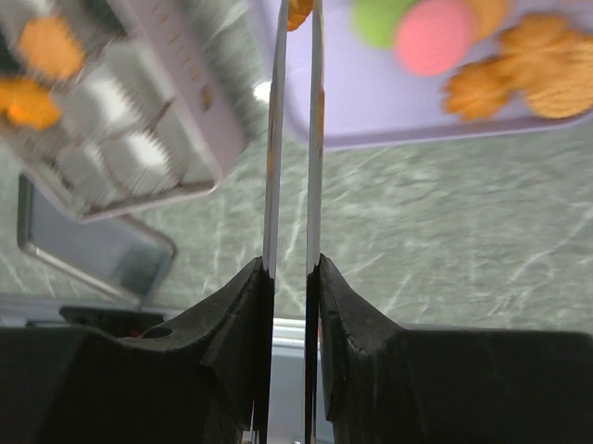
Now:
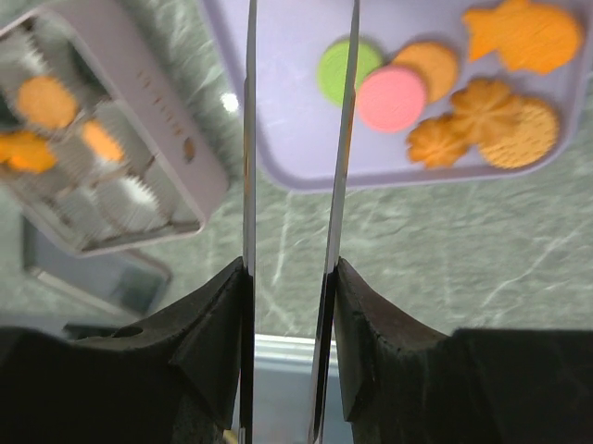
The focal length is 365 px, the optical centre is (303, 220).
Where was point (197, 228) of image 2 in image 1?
[211, 186]
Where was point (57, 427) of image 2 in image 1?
on the gripper
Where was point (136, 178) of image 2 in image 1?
[146, 133]
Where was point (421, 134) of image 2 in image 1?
[460, 81]
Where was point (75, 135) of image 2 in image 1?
[81, 84]
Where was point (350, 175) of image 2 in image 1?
[379, 130]
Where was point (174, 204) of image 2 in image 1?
[186, 164]
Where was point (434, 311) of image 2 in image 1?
[456, 288]
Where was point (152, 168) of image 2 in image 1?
[164, 120]
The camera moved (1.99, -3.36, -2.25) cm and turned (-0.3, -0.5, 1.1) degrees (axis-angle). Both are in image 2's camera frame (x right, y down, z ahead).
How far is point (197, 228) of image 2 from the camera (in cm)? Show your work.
Match in image 1: (211, 186)
Lens distortion: small
Corrected for the turn = (211, 186) rotated by (0.3, 0.5, -1.1) degrees = (214, 186)
Disparity in y = 186 - 228 = -42 px
Pixels from centre = 186 - 220 = -34 px
Depth = (focal length * move down - pixels from centre * move ahead) / disparity = (365 * (-3.36) - (-34) * (-2.25)) / (-42) = (-1226.4 - 76.5) / (-42) = -1302.9 / (-42) = 31.0 cm
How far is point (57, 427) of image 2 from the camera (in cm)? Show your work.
Match in image 1: it moves with the camera, so can't triangulate
Depth by eye ~ 3.9 cm
